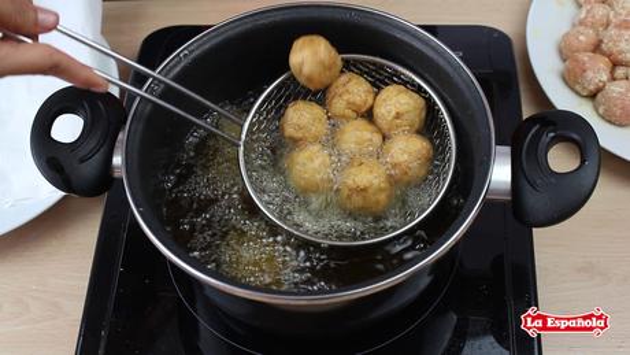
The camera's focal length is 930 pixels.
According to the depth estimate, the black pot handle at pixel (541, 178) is 614 millimetres from the camera.
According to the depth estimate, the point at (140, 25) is 877 millimetres from the camera.
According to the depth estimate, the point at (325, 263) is 678 millimetres from the camera.
